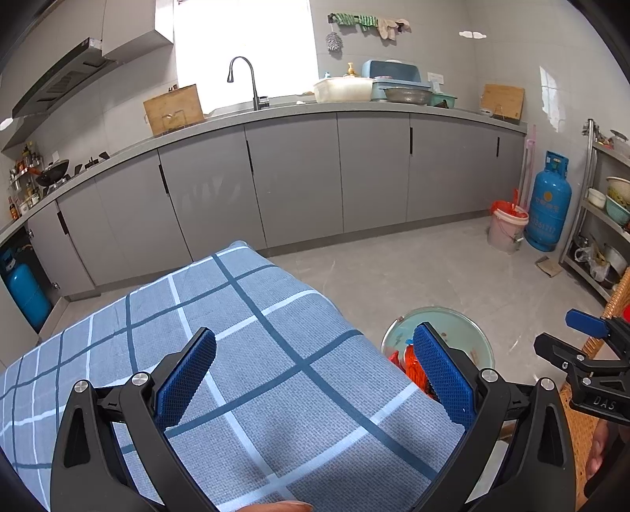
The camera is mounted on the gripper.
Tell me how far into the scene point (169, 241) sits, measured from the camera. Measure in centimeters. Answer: That's 112.7 centimetres.
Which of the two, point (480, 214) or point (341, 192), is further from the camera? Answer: Farther: point (480, 214)
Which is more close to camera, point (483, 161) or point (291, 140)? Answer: Point (291, 140) is nearer the lens.
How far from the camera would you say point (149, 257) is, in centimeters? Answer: It's about 114.0 centimetres away.
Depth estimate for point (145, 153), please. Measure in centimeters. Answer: Maybe 86.1 centimetres.
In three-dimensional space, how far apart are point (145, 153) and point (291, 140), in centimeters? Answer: roughly 70.3 centimetres
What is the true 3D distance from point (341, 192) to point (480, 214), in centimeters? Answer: I get 114.4 centimetres.
